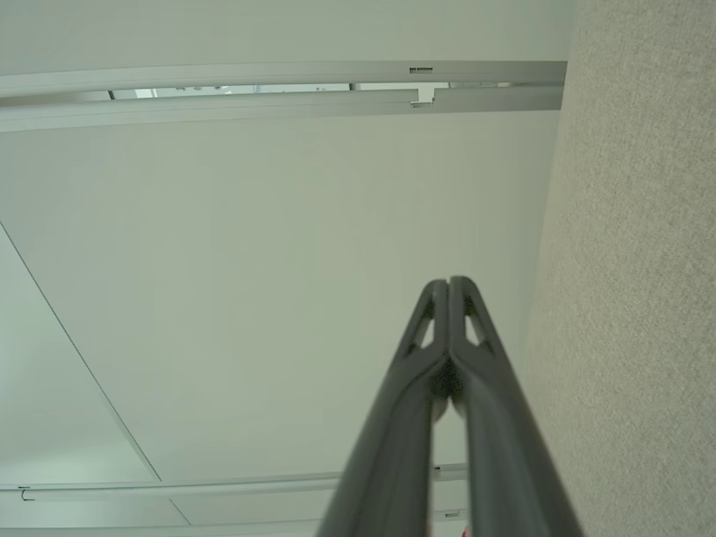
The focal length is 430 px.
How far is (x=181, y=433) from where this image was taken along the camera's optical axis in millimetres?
1169

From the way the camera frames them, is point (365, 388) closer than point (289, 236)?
No

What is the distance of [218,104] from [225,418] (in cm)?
75.6

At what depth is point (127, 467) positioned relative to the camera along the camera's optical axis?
1219mm

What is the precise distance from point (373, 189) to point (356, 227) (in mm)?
84

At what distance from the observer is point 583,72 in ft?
0.974

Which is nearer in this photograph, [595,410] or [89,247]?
[595,410]

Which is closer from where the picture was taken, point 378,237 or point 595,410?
point 595,410

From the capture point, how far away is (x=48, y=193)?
0.835 m

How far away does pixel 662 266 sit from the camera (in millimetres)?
196

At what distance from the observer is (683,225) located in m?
0.177

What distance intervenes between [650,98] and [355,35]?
536 mm

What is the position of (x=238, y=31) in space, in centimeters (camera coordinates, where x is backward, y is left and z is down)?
(-66.6, 17.6, -35.2)

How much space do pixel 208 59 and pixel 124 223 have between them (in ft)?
1.129

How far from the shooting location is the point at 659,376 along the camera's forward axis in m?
0.203

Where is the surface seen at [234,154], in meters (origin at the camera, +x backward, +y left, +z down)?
(-0.773, 0.205, -0.192)

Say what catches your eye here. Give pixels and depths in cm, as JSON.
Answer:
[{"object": "pale wall rails", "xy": [225, 74], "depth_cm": 69.8}]

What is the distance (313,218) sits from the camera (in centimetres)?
82.0
